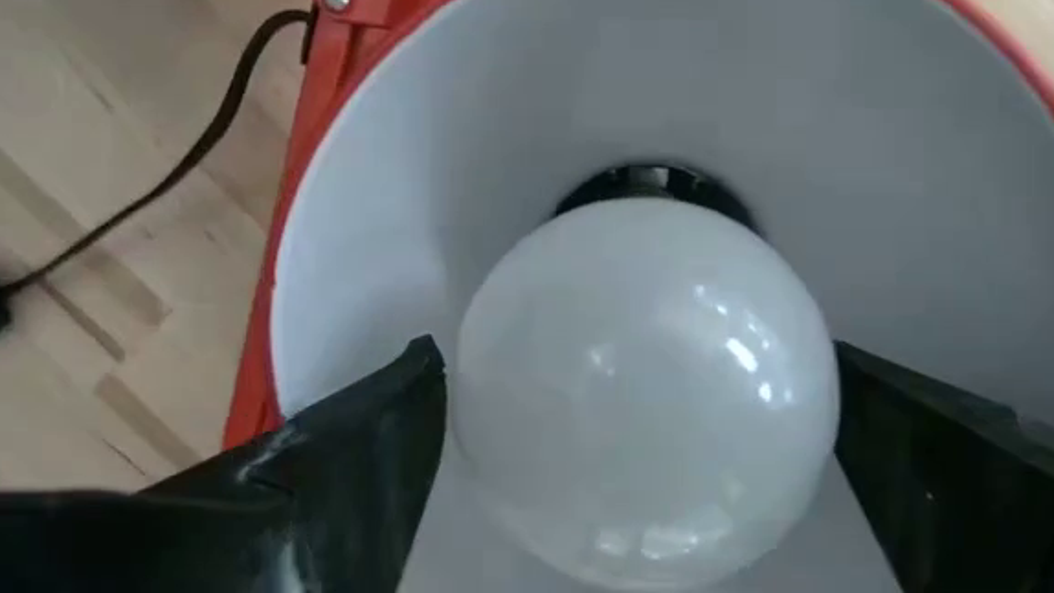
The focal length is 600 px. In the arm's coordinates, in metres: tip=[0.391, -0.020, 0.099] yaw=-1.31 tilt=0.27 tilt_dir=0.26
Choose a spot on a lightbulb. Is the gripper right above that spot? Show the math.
Lightbulb: at (647, 390)
Going straight down, the gripper lands at: (636, 367)
Gap right in the picture ≈ -0.001 m
Gap up in the picture ≈ 0.003 m
Picture right, in the arm's axes = (cos(yaw), sin(yaw)) = (cos(-1.31), sin(-1.31)) = (0.258, -0.966)
Picture up, in the arm's axes = (-sin(yaw), cos(yaw)) = (0.966, 0.258)
Move = gap right × picture right + gap up × picture up = -0.001 × (0.258, -0.966) + 0.003 × (0.966, 0.258) = (0.003, 0.002) m
Target = tip + move = (0.391, -0.020) + (0.003, 0.002) = (0.394, -0.018) m
Distance to move = √(0.003² + 0.002²) = 0.004 m
Lined up (within 0.02 m)? 0.004 < 0.02, so yes
